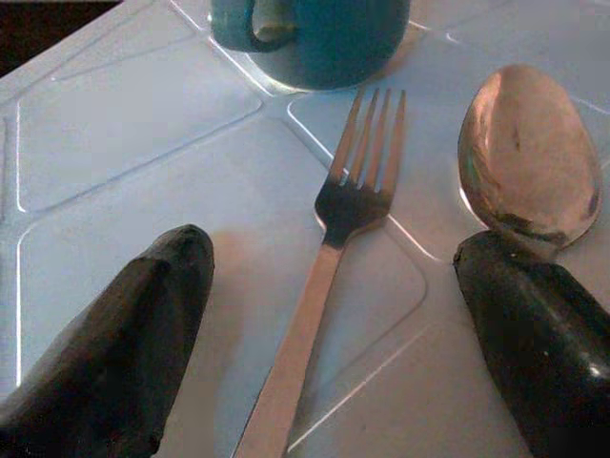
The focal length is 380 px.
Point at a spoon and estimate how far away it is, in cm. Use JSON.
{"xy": [530, 153], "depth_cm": 10.8}
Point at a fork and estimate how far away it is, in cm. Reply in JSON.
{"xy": [324, 247], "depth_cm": 10.8}
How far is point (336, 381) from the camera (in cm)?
8.6
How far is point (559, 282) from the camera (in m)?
0.07
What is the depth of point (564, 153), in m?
0.11
